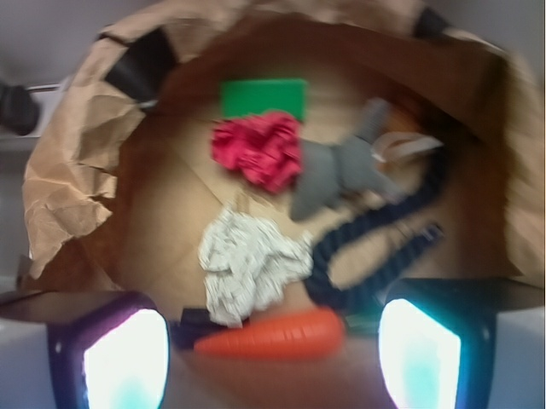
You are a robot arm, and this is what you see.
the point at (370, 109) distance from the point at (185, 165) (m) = 0.142
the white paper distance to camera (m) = 0.178
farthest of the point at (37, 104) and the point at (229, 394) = point at (37, 104)
